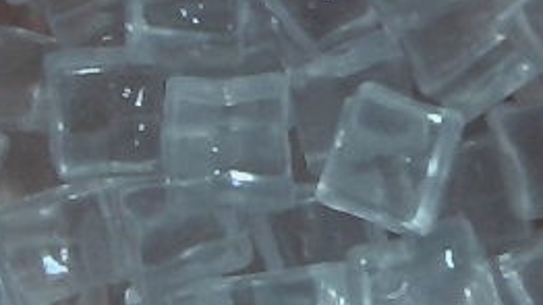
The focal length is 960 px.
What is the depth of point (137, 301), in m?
0.185
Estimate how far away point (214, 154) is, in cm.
18.5
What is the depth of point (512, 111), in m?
0.179
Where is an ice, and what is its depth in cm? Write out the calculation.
Pixel: (394, 144)
Opposite edges: (370, 221), (411, 97)
Size in pixels = √((411 − 370)² + (221 − 97)²) = 131 px
True size ≈ 2.4 cm
Distance = focal length × true size / size in pixels = 960 × 2.4 / 131 = 17.6 cm
